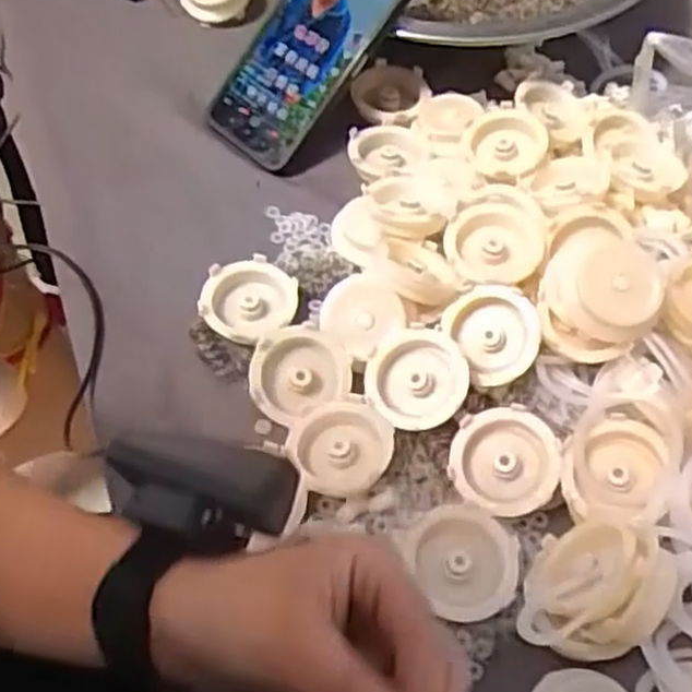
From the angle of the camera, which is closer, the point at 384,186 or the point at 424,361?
the point at 424,361

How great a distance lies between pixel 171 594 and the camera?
0.281 metres

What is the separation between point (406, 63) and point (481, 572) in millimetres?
371

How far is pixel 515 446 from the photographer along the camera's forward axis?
0.425 m

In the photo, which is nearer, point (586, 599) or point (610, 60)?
point (586, 599)

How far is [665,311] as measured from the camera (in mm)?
450

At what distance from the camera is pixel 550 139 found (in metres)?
0.541

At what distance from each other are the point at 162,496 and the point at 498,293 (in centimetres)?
22.4

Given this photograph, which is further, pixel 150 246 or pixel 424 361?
pixel 150 246

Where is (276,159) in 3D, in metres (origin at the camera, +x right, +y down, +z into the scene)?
(-0.045, -0.121, 0.540)

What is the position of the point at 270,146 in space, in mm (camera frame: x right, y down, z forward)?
(-49, -130, 541)

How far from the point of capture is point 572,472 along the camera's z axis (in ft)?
1.329

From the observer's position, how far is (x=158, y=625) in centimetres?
28.0

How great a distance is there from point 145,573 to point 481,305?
23.7 cm

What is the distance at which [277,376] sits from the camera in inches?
17.56

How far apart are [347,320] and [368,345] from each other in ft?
0.062

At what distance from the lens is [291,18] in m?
0.540

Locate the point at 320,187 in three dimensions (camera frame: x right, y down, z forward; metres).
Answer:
(-0.017, -0.103, 0.538)

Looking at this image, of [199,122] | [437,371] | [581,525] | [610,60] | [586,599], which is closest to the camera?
[586,599]

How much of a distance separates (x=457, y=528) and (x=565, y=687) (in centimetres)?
8.3

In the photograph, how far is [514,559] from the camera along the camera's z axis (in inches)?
15.10

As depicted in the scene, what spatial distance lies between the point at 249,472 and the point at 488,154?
312 millimetres

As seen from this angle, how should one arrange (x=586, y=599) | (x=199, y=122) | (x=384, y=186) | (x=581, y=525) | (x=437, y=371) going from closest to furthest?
1. (x=586, y=599)
2. (x=581, y=525)
3. (x=437, y=371)
4. (x=384, y=186)
5. (x=199, y=122)
